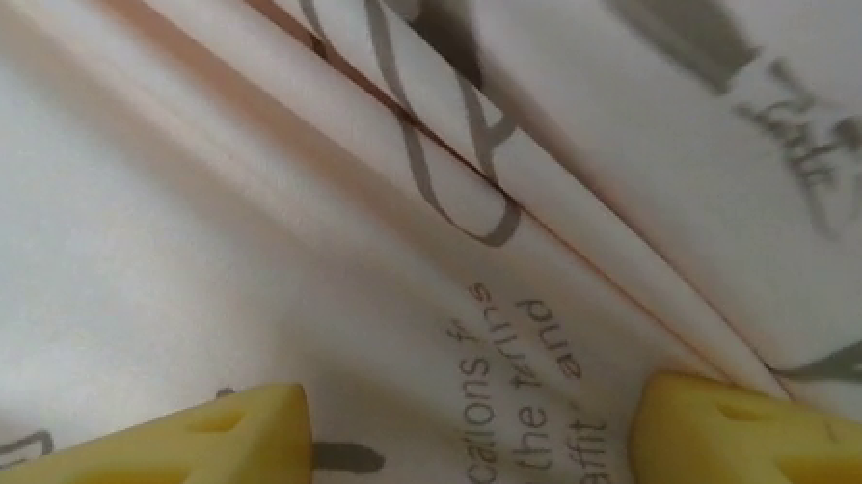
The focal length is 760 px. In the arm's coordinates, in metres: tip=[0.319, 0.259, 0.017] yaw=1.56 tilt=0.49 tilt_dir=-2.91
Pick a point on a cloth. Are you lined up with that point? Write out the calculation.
Cloth: pixel (461, 53)
Spot straight below the gripper: (490, 398)
Error right in the image ≈ -0.001 m
Error up in the image ≈ 0.046 m
Image right, in the arm's axes = (cos(yaw), sin(yaw)) = (cos(1.56), sin(1.56)) = (0.011, 1.000)
Image up, in the arm's axes = (-sin(yaw), cos(yaw)) = (-1.000, 0.011)
Move = error right × image right + error up × image up = -0.001 × (0.011, 1.000) + 0.046 × (-1.000, 0.011) = (-0.046, 0.000) m
New position = tip + move = (0.319, 0.259) + (-0.046, 0.000) = (0.273, 0.259) m
Distance to move = √((-0.046)² + 0.000²) = 0.046 m
Lined up (within 0.02 m)? 0.046 ≥ 0.02, so no
